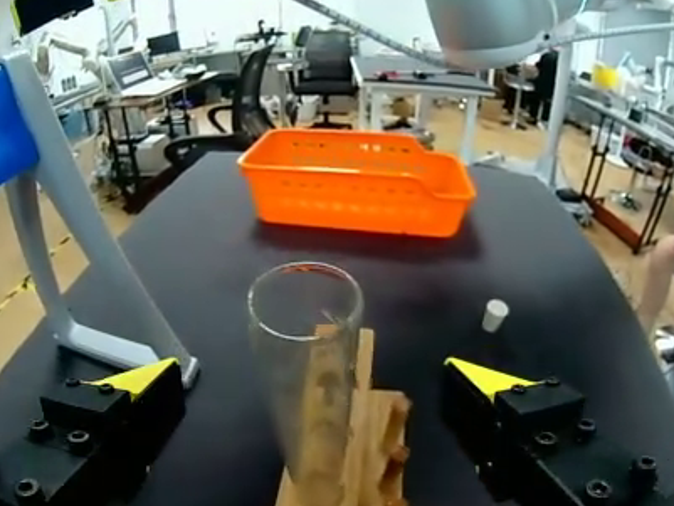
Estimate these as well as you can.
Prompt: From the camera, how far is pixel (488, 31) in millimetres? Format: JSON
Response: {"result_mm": 235}

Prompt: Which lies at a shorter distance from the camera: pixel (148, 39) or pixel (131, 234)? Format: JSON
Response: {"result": "pixel (131, 234)"}

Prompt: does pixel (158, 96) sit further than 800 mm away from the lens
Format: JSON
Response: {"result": true}

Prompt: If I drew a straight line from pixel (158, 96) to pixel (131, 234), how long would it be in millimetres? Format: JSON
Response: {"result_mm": 1504}

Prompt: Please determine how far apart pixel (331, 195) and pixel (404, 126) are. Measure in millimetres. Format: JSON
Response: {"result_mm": 2453}

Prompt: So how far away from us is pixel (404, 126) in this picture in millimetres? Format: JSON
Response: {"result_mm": 2637}

